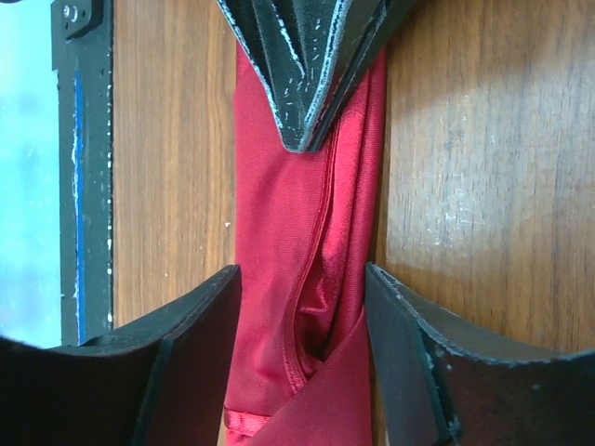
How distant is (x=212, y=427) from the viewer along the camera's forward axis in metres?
0.107

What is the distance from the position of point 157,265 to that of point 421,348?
230mm

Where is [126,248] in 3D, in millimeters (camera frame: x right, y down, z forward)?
(-146, 16, 298)

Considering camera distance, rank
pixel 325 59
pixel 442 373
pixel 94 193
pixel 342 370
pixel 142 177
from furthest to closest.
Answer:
pixel 94 193 → pixel 142 177 → pixel 342 370 → pixel 325 59 → pixel 442 373

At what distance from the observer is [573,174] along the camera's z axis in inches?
4.23

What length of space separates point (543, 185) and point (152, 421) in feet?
0.401

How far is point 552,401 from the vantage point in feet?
0.140

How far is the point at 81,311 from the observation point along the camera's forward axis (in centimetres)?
35.8

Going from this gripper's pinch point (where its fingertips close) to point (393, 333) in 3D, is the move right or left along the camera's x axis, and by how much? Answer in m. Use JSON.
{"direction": "right", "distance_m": 0.027}

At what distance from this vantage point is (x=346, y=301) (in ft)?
0.479

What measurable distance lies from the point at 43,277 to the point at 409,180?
18.01 inches

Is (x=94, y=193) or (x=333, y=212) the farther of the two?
(x=94, y=193)

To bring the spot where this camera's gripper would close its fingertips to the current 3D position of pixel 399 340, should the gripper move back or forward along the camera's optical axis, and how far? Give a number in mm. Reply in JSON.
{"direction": "back", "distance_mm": 50}

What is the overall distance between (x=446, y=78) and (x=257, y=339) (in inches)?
5.30

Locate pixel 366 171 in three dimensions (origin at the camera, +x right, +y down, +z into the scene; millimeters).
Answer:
(24, -22, 143)

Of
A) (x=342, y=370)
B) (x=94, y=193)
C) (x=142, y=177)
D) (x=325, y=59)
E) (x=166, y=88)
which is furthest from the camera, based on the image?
(x=94, y=193)

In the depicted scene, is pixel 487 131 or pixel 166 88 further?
pixel 166 88

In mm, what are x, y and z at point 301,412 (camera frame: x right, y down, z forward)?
(-1, 72, 142)

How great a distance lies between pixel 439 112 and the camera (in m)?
0.132

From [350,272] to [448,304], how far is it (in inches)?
1.49

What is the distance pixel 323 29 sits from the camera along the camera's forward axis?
11.4 cm

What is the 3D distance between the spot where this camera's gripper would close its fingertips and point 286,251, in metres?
0.018

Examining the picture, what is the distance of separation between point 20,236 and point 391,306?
1.791 feet

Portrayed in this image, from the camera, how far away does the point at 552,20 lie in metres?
0.109

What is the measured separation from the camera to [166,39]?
24.8cm

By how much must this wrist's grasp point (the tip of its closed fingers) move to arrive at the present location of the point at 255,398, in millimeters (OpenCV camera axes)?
(-22, 60, 19)
